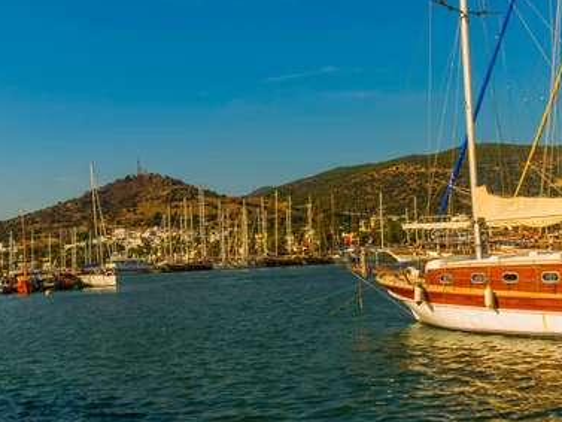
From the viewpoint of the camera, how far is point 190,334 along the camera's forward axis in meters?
31.6

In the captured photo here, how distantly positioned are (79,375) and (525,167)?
2071 centimetres

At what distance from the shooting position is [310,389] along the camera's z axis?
1769 cm

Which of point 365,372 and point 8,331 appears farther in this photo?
point 8,331

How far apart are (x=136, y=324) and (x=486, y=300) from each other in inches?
877

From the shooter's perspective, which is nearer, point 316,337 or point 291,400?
point 291,400

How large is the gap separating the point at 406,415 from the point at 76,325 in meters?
30.3

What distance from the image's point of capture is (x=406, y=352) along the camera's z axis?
74.6 feet

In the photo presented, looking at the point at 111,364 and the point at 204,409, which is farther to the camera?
the point at 111,364

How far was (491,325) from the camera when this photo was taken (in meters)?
25.1

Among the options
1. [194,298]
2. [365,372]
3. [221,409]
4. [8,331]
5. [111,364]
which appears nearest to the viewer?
[221,409]

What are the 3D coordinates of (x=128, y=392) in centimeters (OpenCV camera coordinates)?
(-456, 545, 1874)

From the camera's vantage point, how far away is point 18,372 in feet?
77.2

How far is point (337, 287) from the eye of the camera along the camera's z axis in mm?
64740

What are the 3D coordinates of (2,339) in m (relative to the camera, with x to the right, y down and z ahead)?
(-15.89, 7.31, 35.22)

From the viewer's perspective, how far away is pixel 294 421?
14.6 metres

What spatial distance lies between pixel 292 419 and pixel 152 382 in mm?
6988

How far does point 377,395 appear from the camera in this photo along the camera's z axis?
1668 cm

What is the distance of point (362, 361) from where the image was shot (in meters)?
21.5

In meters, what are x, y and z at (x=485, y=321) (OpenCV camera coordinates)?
(8.01, 4.33, 25.23)

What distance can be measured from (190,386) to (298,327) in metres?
13.4

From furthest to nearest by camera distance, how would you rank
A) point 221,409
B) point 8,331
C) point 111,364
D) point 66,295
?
point 66,295 → point 8,331 → point 111,364 → point 221,409

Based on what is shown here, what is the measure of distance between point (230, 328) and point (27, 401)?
15.6 metres
